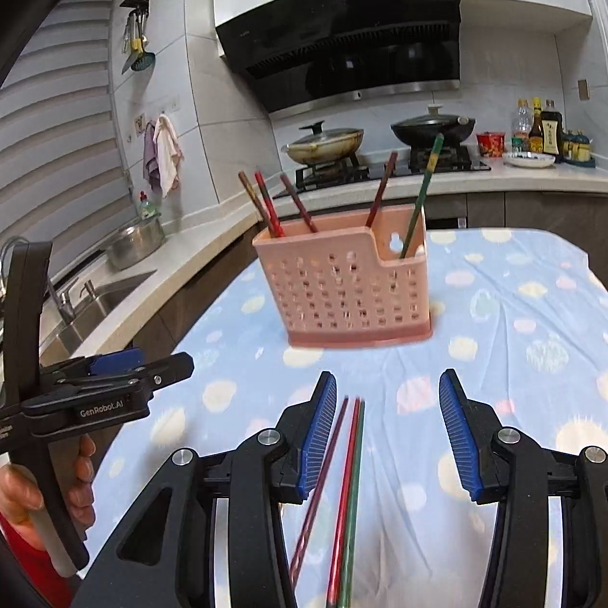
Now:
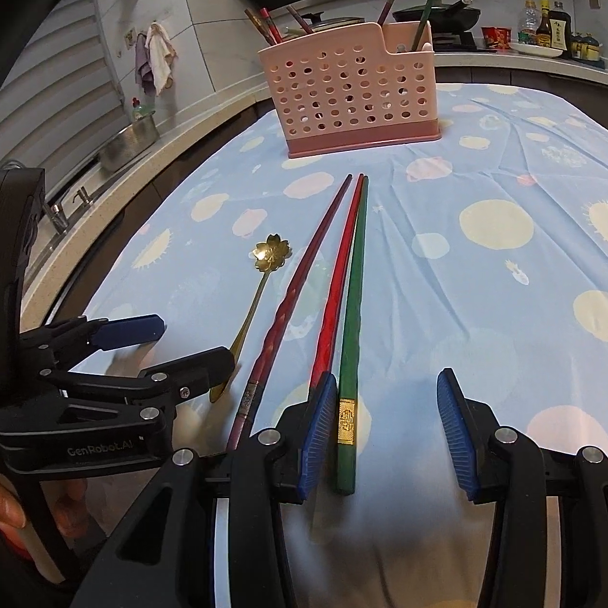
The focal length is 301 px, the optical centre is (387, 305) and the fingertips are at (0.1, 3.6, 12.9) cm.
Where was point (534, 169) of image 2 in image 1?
[514, 384]
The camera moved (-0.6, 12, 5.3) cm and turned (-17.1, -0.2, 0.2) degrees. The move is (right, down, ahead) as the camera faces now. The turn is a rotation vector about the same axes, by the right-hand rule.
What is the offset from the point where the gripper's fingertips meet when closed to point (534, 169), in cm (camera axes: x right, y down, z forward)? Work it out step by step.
In image 1: (514, 384)
Lens distortion: too large to triangulate
Depth ≈ 23.0 cm
Right of the camera ≈ 13.4 cm
Down from the camera ≈ -12.5 cm
Offset = (right, down, depth) − fingertips = (13.4, -12.5, 23.0) − (0.1, 3.6, 12.9) = (13.3, -16.1, 10.1) cm
Would the fingertips close on that exact spot? no
